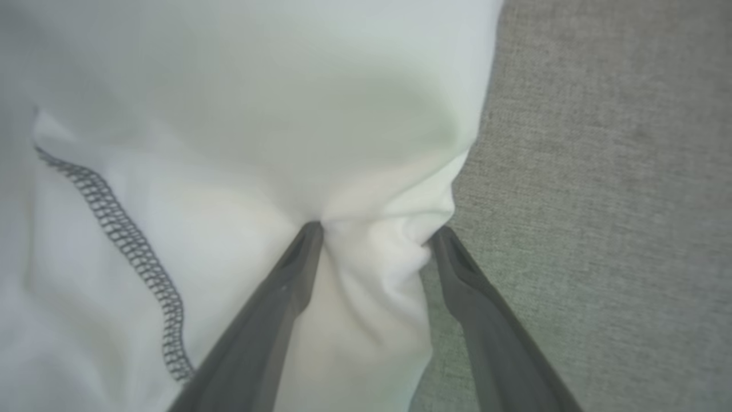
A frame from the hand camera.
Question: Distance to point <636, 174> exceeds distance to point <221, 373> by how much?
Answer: Approximately 4 cm.

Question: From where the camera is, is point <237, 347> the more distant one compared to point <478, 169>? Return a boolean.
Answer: False

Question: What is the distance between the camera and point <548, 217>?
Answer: Approximately 10 cm.

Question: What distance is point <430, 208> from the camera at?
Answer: Approximately 10 cm.

